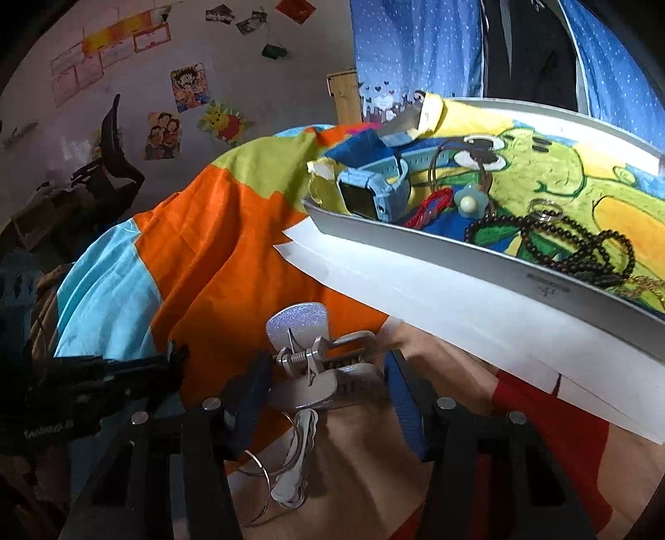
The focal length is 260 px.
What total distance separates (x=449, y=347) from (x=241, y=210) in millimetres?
280

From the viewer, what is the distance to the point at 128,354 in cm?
14.9

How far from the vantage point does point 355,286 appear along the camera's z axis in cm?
16.9

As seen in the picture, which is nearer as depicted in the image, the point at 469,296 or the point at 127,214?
the point at 469,296

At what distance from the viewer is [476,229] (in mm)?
140

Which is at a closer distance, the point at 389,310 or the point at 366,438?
the point at 366,438

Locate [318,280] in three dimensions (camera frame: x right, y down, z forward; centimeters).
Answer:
(-0.7, -0.7, 18.4)

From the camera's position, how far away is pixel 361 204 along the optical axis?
180mm

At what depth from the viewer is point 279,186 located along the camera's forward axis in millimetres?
291

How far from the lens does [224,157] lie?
0.414 meters

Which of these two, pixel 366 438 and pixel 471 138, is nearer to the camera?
pixel 366 438

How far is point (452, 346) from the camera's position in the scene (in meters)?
0.125

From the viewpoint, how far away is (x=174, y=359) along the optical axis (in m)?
0.132

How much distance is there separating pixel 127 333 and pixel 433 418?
220mm

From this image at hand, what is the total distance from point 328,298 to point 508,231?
130 millimetres

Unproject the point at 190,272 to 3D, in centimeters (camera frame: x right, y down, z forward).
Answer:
(-12.1, -1.5, 20.2)

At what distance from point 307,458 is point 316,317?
0.073 m

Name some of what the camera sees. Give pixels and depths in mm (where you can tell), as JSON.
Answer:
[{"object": "silver hair clip", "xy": [320, 362], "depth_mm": 104}, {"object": "clear ring", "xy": [545, 212]}, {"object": "red cord", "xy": [432, 208]}, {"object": "blue flower clip", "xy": [469, 204], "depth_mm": 141}, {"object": "light blue watch", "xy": [370, 195], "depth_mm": 164}, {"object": "poster-covered wall", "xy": [166, 104], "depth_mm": 1170}]
